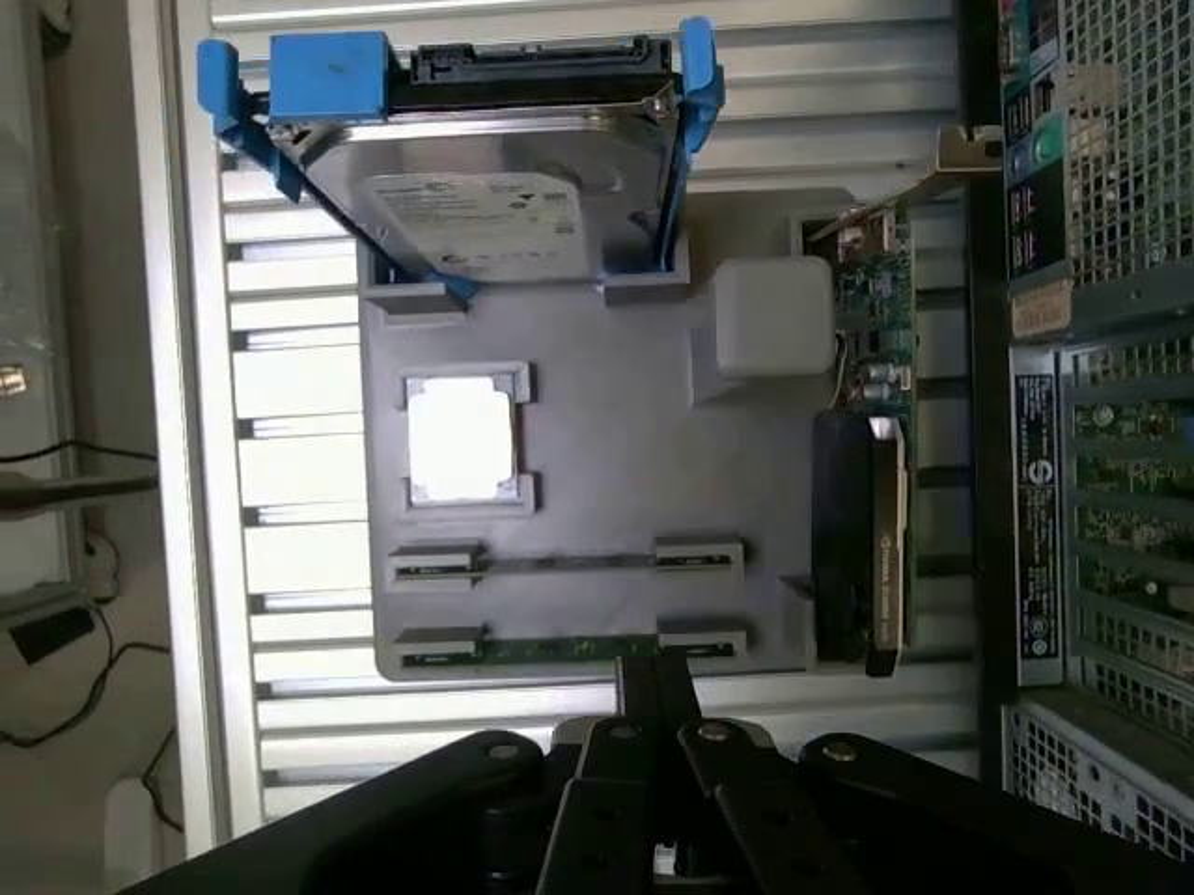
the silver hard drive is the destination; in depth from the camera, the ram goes closer
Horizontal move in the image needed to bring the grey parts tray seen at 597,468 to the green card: right.
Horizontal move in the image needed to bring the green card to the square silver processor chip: left.
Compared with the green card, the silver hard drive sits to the left in the photo.
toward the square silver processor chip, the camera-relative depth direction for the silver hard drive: farther
